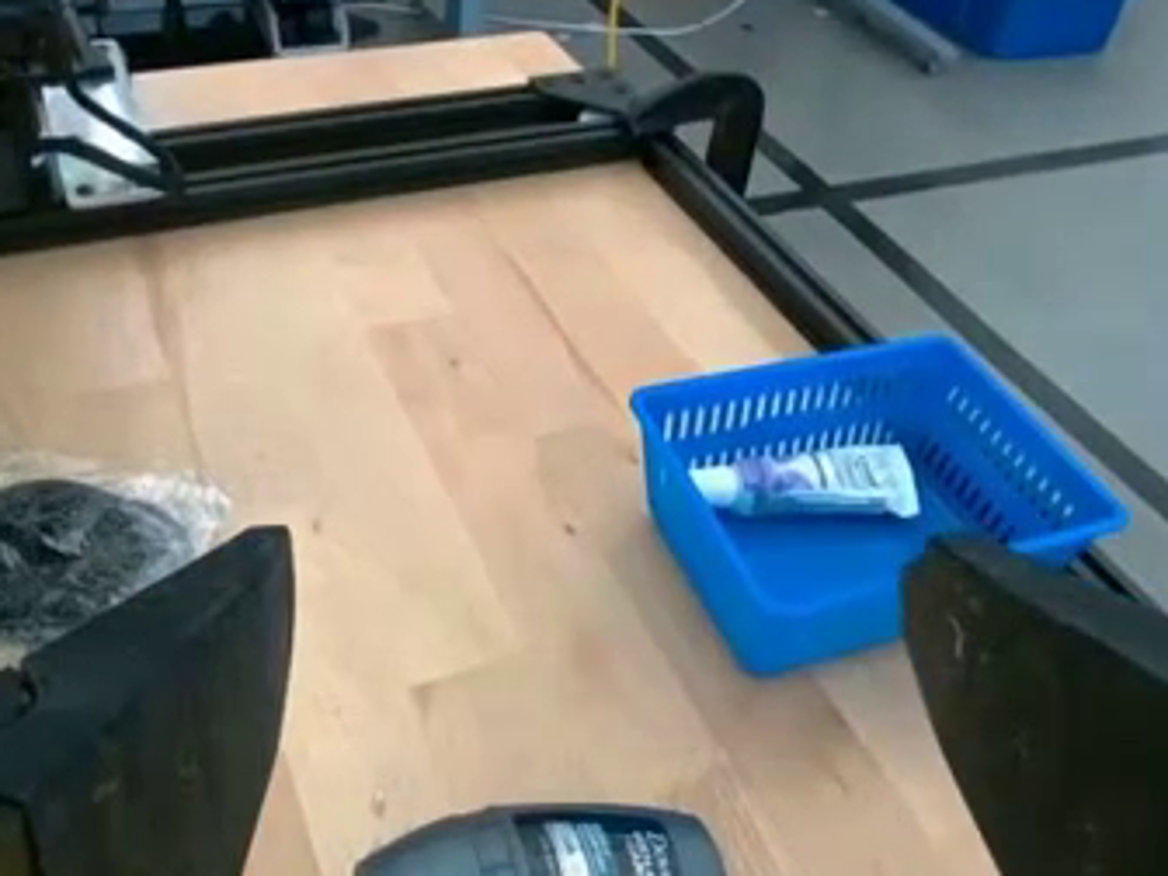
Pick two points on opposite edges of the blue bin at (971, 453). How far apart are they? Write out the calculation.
Actual span ~ 15.4 cm
Edges: (667, 543), (1048, 434)
Span in the image = sqrt((1048 - 667)**2 + (543 - 434)**2) = 396 px
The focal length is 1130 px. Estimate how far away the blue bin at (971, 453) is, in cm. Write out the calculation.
Depth = focal length * actual span / span in the image = 1130 * 15.4 / 396 = 43.9 cm
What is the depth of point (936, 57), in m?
2.88
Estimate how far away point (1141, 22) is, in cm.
323.0
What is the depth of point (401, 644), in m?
0.41
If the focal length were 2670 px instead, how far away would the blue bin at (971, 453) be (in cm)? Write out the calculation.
Depth = focal length * actual span / span in the image = 2670 * 15.4 / 396 = 103.8 cm
